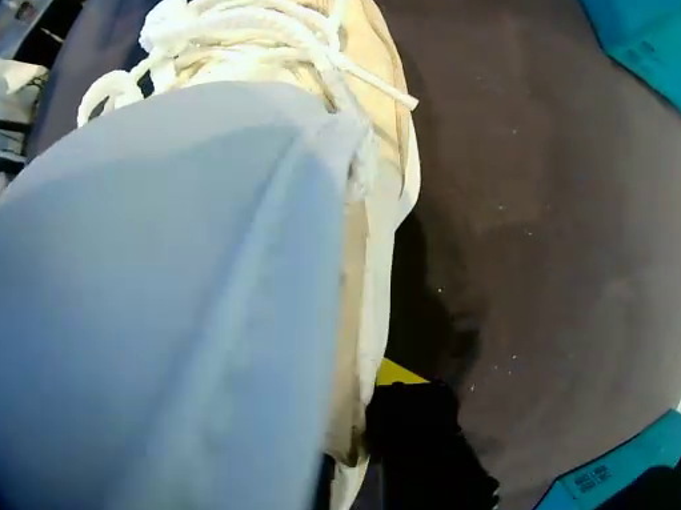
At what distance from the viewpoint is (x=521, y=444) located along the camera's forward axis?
148mm

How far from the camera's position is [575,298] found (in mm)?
136

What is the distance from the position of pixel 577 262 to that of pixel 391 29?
0.190 meters

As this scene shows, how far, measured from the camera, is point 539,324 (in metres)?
0.140

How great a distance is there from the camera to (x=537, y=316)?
0.139m

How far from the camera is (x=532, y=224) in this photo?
0.134 metres

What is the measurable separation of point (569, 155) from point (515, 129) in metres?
0.046

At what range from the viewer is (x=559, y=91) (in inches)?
4.81

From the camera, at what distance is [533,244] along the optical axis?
0.444 feet

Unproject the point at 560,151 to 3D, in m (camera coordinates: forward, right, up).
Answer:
(0.128, 0.137, 0.066)

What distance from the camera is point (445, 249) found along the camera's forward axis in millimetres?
141

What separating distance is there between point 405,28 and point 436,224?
0.125m

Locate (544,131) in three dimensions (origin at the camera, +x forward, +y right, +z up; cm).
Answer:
(12.7, 12.5, 7.7)

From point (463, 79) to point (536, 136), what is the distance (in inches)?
2.23

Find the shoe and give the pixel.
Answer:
(313, 72)
